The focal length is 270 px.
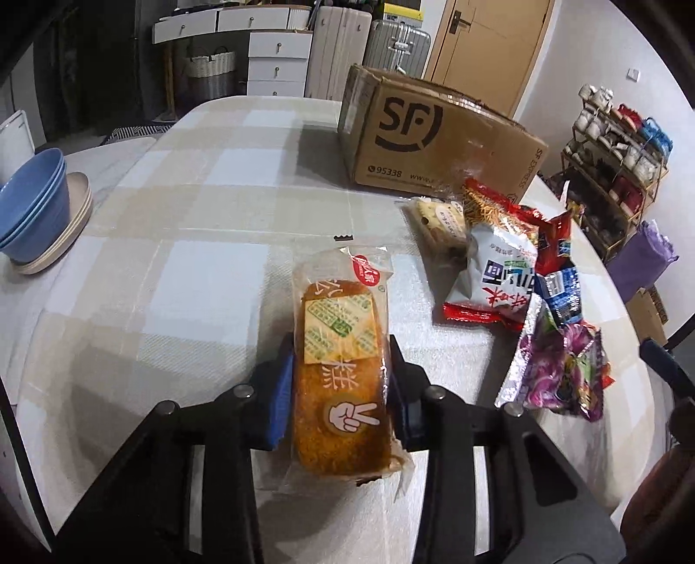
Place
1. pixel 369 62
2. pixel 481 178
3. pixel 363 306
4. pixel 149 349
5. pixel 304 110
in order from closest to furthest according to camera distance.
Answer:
pixel 363 306, pixel 149 349, pixel 481 178, pixel 304 110, pixel 369 62

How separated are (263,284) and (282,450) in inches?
4.96

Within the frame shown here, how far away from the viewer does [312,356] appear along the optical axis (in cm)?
10.2

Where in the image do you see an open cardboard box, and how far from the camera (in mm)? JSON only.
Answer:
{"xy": [434, 135], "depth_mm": 248}

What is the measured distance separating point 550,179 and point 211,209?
2.55m

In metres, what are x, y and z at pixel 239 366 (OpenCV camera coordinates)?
(-0.067, 0.063, 0.161)

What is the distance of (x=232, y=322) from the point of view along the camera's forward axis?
7.10 inches

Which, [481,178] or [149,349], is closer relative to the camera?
[149,349]

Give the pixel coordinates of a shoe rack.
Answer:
(613,173)

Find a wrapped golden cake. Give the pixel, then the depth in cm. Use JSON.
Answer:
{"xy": [341, 359], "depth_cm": 10.0}

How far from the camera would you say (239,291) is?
19.8 cm

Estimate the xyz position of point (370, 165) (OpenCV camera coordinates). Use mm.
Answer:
(33, -119, 281)

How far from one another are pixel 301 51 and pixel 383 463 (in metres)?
2.16

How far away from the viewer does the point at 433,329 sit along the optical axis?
203mm

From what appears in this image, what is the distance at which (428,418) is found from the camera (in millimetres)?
70

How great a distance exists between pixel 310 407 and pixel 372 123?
254mm

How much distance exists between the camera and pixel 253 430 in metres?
0.07

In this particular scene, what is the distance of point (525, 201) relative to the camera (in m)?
0.40

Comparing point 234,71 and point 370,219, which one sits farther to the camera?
point 234,71

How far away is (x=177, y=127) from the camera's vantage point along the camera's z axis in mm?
376
